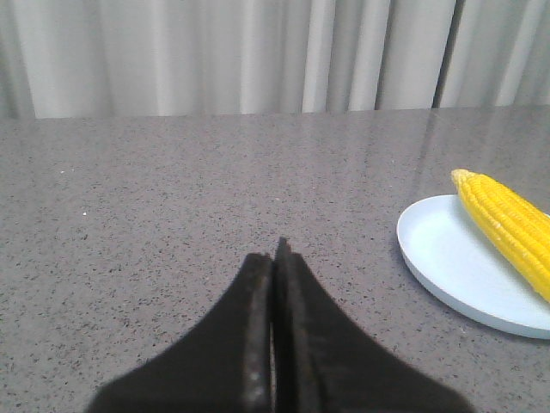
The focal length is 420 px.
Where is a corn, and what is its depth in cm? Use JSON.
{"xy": [510, 221], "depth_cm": 36.7}
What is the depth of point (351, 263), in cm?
37.4
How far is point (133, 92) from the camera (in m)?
0.67
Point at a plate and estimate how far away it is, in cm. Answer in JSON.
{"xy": [449, 255], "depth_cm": 38.7}
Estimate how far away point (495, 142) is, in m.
0.64
